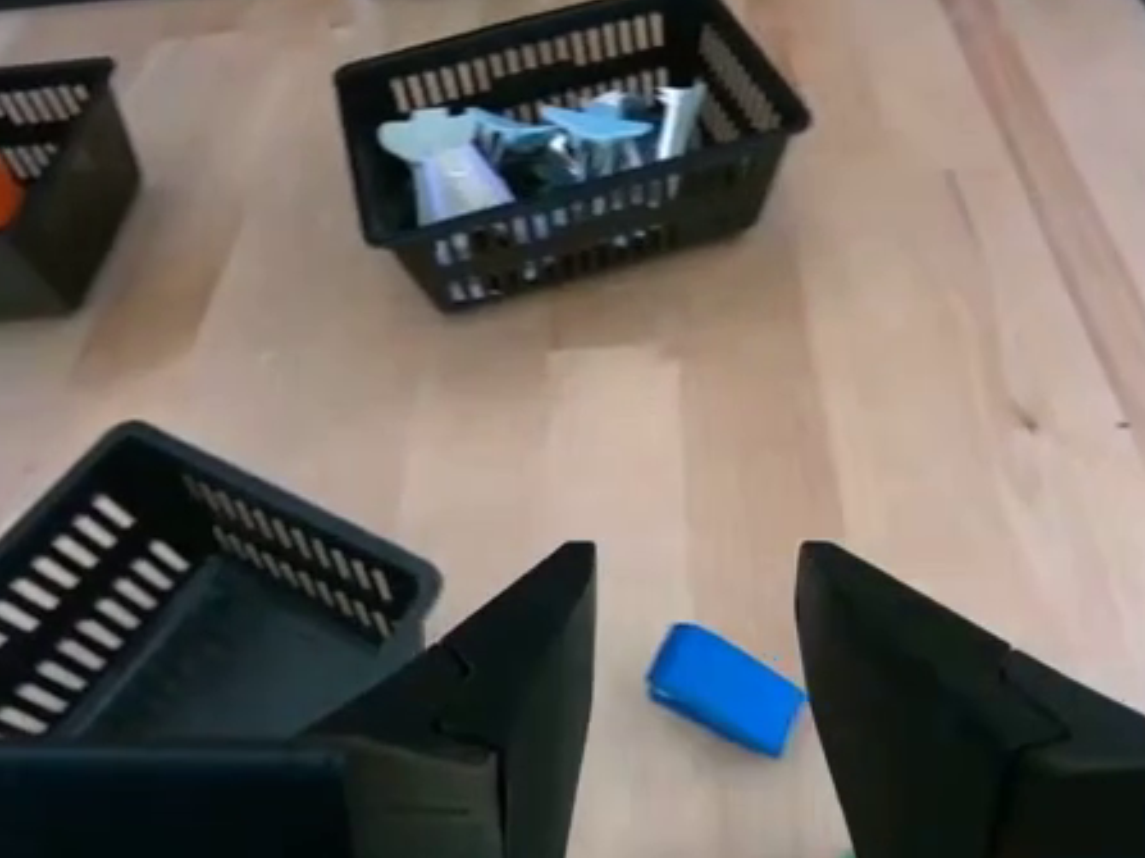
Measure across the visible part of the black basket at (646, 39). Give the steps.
Physical size ≈ 15.7 cm
Opposite edges: (358, 199), (786, 85)
Size in the image = √((786 − 358)² + (199 − 85)²) = 443 px
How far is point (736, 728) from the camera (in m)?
0.208
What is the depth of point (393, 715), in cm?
6.1
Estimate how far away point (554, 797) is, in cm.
7.7
